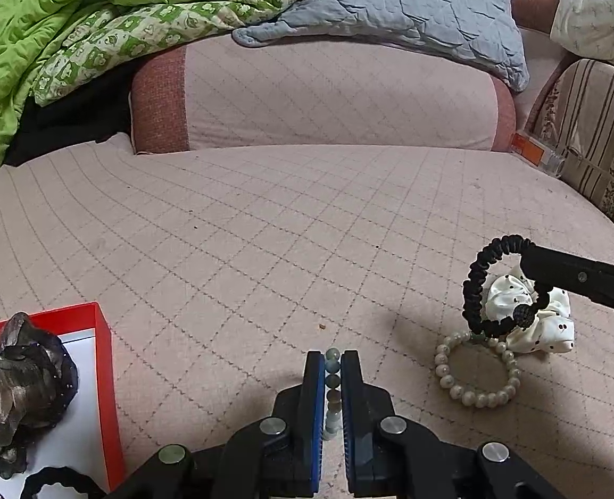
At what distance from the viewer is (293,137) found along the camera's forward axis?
53.2cm

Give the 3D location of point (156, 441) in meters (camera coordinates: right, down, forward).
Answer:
(-0.086, 0.102, 0.144)

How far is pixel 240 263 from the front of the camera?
265 millimetres

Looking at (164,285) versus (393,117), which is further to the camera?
(393,117)

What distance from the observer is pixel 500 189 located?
45.4 centimetres

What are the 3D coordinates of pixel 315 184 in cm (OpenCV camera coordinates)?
(0.9, -7.7, 38.7)

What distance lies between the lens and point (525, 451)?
0.14 metres

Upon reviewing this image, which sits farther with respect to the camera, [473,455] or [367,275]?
[367,275]

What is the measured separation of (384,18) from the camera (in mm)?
468

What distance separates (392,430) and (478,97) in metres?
0.72

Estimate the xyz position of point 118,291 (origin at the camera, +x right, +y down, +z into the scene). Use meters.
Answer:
(-0.150, 0.030, 0.227)

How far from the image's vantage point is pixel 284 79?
1.572 feet

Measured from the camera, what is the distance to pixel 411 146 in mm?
595

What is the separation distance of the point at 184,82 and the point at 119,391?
45.3cm

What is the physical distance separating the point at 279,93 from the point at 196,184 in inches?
8.85

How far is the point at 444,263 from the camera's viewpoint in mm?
294

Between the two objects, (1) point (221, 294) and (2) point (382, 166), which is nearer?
(1) point (221, 294)

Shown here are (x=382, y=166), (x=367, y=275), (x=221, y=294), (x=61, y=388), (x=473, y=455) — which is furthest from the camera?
(x=382, y=166)

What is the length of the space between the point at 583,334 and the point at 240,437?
1.060 ft

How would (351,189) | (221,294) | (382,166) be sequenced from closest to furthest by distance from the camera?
(221,294)
(351,189)
(382,166)

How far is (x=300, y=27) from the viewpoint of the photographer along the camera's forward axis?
0.45 metres

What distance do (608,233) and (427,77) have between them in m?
0.45

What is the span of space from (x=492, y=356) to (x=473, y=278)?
0.09m
